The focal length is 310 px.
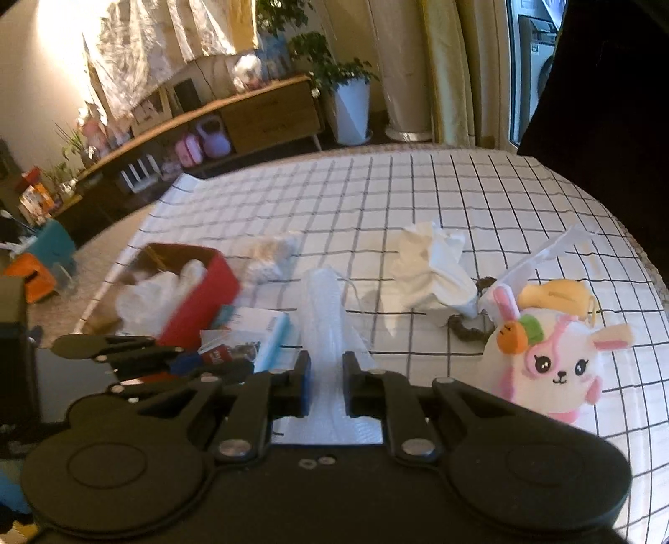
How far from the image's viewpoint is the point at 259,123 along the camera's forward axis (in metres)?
1.516

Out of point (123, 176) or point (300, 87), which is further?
point (123, 176)

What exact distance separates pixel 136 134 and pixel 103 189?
43.4 cm

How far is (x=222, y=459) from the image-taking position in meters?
0.052

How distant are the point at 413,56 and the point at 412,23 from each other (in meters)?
0.189

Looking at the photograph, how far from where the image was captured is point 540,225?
357mm

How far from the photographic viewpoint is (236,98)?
143.2 cm

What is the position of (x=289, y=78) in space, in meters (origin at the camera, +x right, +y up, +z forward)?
(-0.226, 1.174, 1.478)

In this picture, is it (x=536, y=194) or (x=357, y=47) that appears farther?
(x=357, y=47)

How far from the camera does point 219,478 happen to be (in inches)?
1.83

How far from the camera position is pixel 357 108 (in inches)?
60.67

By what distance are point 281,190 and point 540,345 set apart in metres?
0.491

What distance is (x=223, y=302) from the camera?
369mm

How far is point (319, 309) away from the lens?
0.156 metres

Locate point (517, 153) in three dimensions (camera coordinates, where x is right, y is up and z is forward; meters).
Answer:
(0.472, 0.332, 0.629)

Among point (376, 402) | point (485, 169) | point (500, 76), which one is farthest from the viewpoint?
point (500, 76)

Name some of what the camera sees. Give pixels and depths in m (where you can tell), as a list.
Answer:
- pink-and-white plush bunny [552, 356]: 0.168 m
- dark braided cord [464, 333]
- clear bubbly plastic bag [324, 318]
- crumpled white cloth [431, 268]: 0.291 m
- blue-edged pack [259, 331]: 0.318 m
- red box [201, 301]: 0.336 m

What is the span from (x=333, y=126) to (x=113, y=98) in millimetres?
1428
